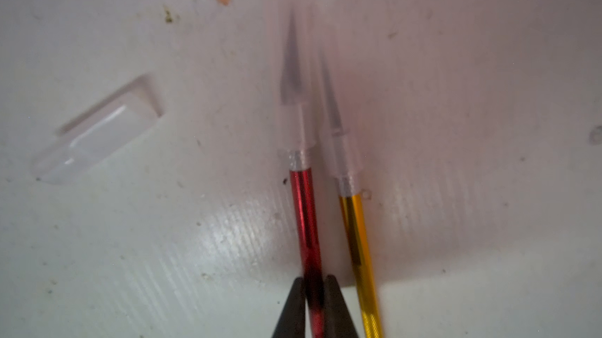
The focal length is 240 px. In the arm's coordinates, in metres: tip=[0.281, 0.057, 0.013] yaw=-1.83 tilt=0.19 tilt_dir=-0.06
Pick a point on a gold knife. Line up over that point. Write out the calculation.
Gold knife: at (356, 236)
Going straight down, the gripper lands at: (318, 289)
Gap right in the picture: about 0.014 m
Gap up in the picture: about 0.025 m
Picture right, in the arm's axes = (cos(yaw), sin(yaw)) = (cos(-1.83), sin(-1.83)) = (-0.256, -0.967)
Picture up, in the arm's axes = (-sin(yaw), cos(yaw)) = (0.967, -0.256)
Move = gap right * picture right + gap up * picture up = 0.014 * (-0.256, -0.967) + 0.025 * (0.967, -0.256) = (0.021, -0.020) m
Target = tip + move = (0.281, 0.057) + (0.021, -0.020) = (0.302, 0.037) m
Length of the move = sqrt(0.021^2 + (-0.020)^2) = 0.029 m
Lined up before moving (within 0.02 m)? 0.029 >= 0.02, so no
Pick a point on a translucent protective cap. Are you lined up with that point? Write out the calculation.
Translucent protective cap: at (292, 116)
Going straight down, the gripper lands at: (318, 289)
Gap right in the picture: about -0.010 m
Gap up in the picture: about 0.065 m
Picture right, in the arm's axes = (cos(yaw), sin(yaw)) = (cos(-1.83), sin(-1.83)) = (-0.256, -0.967)
Picture up, in the arm's axes = (-sin(yaw), cos(yaw)) = (0.967, -0.256)
Move = gap right * picture right + gap up * picture up = -0.010 * (-0.256, -0.967) + 0.065 * (0.967, -0.256) = (0.065, -0.007) m
Target = tip + move = (0.281, 0.057) + (0.065, -0.007) = (0.346, 0.050) m
Length of the move = sqrt(0.065^2 + (-0.007)^2) = 0.065 m
Lined up (within 0.02 m)? 0.065 >= 0.02, so no
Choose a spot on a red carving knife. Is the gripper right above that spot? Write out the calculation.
Red carving knife: at (302, 208)
Going straight down, the gripper lands at: (318, 289)
Gap right in the picture: about -0.006 m
Gap up in the picture: about 0.035 m
Picture right, in the arm's axes = (cos(yaw), sin(yaw)) = (cos(-1.83), sin(-1.83)) = (-0.256, -0.967)
Picture up, in the arm's axes = (-sin(yaw), cos(yaw)) = (0.967, -0.256)
Move = gap right * picture right + gap up * picture up = -0.006 * (-0.256, -0.967) + 0.035 * (0.967, -0.256) = (0.035, -0.003) m
Target = tip + move = (0.281, 0.057) + (0.035, -0.003) = (0.316, 0.054) m
Length of the move = sqrt(0.035^2 + (-0.003)^2) = 0.035 m
Lined up (within 0.02 m)? 0.035 >= 0.02, so no
